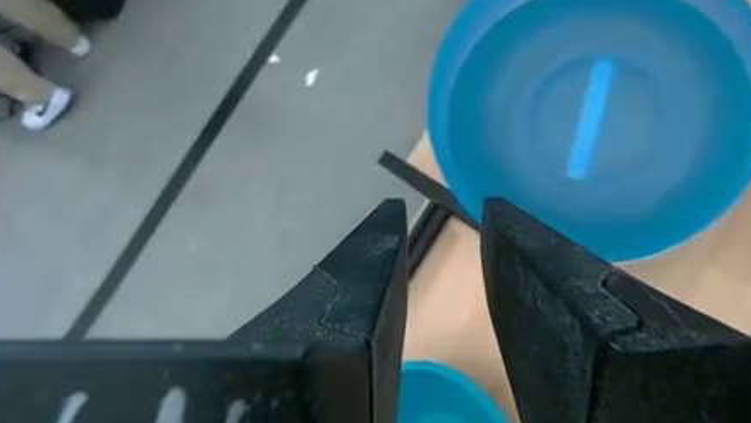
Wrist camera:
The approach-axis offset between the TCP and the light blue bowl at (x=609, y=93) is 8.3 inches.
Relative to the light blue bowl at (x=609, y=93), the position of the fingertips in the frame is lower.
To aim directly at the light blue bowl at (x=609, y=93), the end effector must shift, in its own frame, down.
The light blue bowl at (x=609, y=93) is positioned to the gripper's right.
